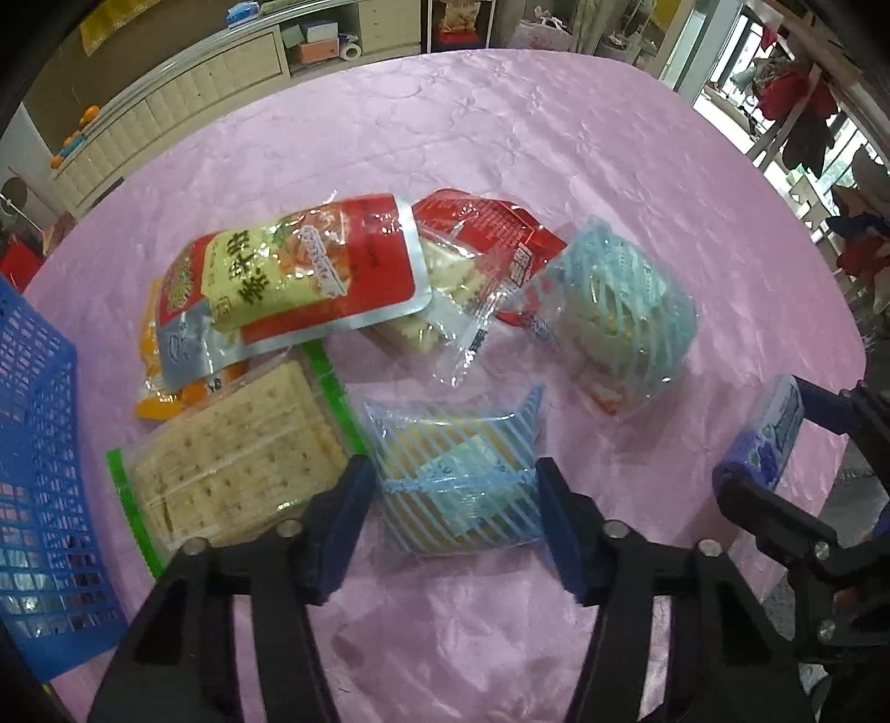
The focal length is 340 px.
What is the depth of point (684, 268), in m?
0.170
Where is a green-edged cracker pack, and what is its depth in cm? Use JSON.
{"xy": [233, 473], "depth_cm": 11.0}
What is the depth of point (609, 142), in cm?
21.0
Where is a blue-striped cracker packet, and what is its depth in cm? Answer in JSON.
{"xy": [456, 478], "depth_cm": 10.9}
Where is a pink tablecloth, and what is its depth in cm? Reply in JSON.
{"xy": [556, 167], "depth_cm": 19.2}
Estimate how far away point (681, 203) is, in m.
0.192
